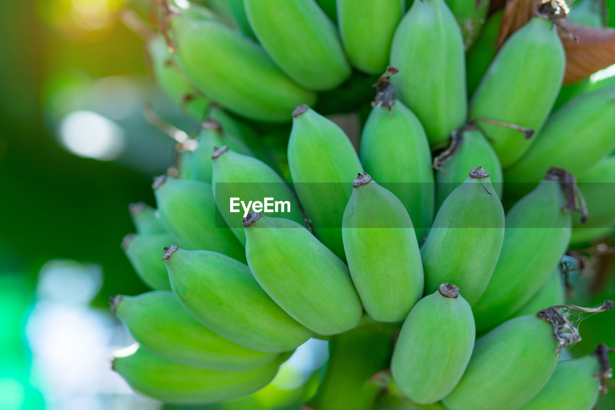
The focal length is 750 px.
**Question:** How far is the green banana seen at (399,155) to the unripe banana fruit seen at (188,379) (cm)? Tell me briefly.
**Answer:** Looks like 17.3 cm.

**Question:** the green banana seen at (399,155), width
Measure in cm. Answer in a sentence.
**Answer:** My estimate is 3.6 cm.

**Question:** For this image, determine the depth of the unripe banana fruit seen at (188,379). Measure in cm. Tell me briefly.
**Answer:** Maybe 42.6 cm.

